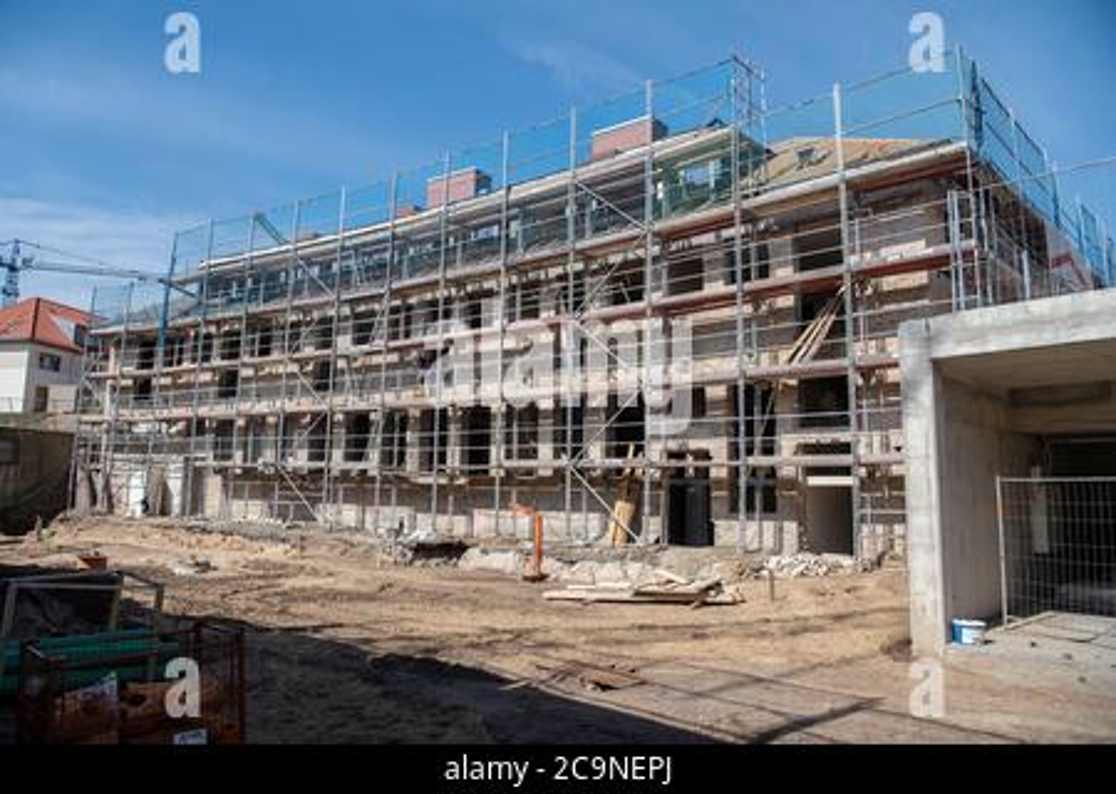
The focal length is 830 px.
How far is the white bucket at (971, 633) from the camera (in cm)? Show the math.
Edges: (950, 631), (986, 631)
True size ≈ 37.1 cm
Size in the image = 986 − 950 = 36 px
Depth = focal length × true size / size in the image = 830 × 37.1 / 36 = 855.4 cm
